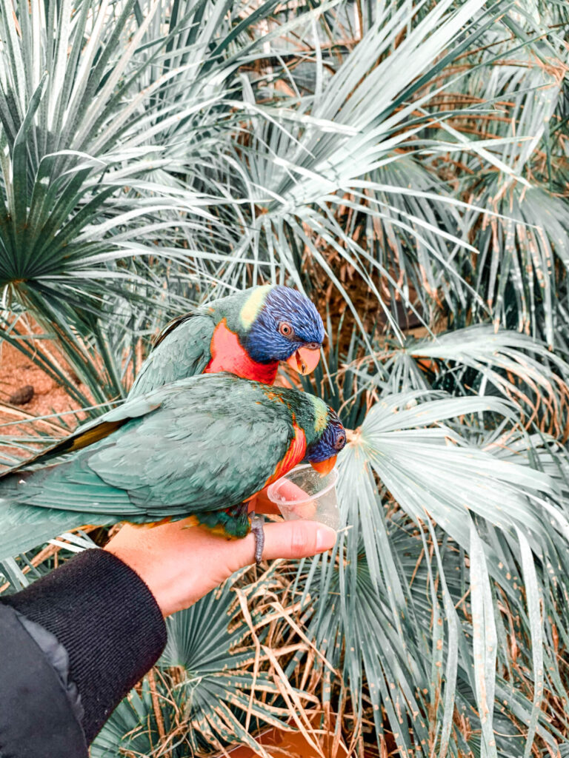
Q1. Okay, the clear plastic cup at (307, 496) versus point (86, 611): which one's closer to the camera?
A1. It looks like point (86, 611) is nearer.

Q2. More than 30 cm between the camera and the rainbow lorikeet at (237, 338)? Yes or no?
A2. Yes

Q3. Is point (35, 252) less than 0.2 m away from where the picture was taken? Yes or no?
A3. No

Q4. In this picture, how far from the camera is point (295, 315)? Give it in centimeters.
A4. About 54.4 cm.

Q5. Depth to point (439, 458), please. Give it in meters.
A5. I'd say 0.586 m.

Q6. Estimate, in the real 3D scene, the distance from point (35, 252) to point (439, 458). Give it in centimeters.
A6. I'd say 31.2 cm.

